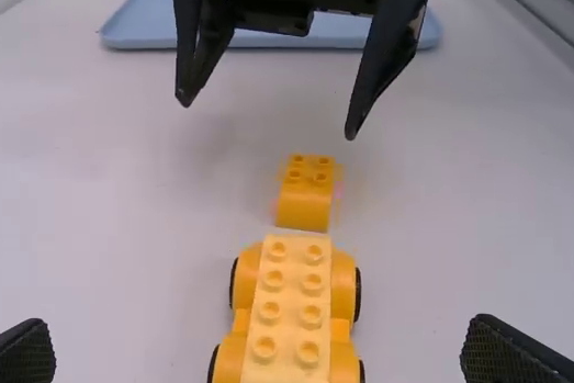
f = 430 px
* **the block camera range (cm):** 25.5
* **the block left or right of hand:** right
